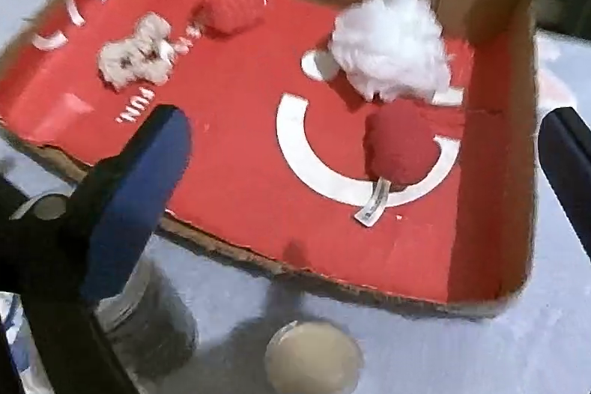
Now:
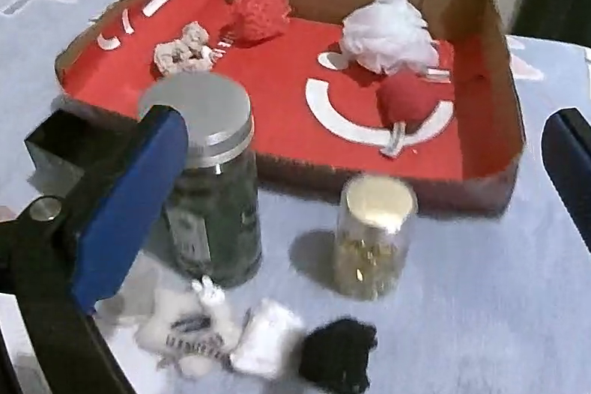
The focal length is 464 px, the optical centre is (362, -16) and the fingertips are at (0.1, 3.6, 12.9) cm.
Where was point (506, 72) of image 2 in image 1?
[529, 112]
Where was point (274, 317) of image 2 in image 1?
out of view
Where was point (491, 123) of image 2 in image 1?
[498, 193]
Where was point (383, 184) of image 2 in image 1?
[322, 345]
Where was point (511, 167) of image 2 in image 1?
[509, 294]
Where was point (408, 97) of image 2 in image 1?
[400, 148]
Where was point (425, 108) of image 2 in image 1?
[418, 167]
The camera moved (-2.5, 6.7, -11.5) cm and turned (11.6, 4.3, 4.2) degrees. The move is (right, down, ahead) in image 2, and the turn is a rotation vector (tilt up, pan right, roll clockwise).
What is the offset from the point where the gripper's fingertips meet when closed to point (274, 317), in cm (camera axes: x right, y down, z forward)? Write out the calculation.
In image 1: out of view, so can't triangulate
Depth by eye: about 19.8 cm
Right of the camera: about -4.7 cm
Down from the camera: about 17.8 cm
Offset = (right, down, depth) - fingertips = (-4.7, 17.8, 19.8) - (0.1, 3.6, 12.9) = (-4.8, 14.2, 6.9) cm
Between the fingers? no
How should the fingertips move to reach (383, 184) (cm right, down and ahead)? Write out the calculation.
In image 1: (322, 345)
Lens distortion: too large to triangulate
Depth by eye: about 23.1 cm
Right of the camera: about 1.1 cm
Down from the camera: about 10.7 cm
Offset = (right, down, depth) - fingertips = (1.1, 10.7, 23.1) - (0.1, 3.6, 12.9) = (1.0, 7.1, 10.2) cm
Between the fingers? no
